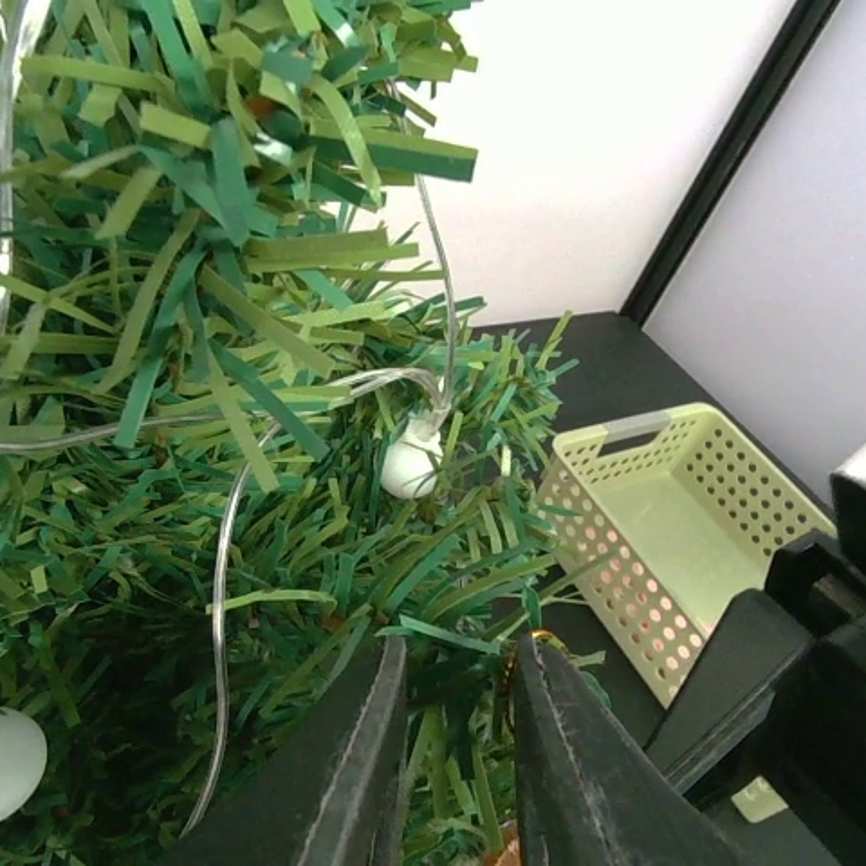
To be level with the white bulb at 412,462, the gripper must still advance 2.4 in.
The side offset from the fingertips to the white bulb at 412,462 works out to 0.4 in left.
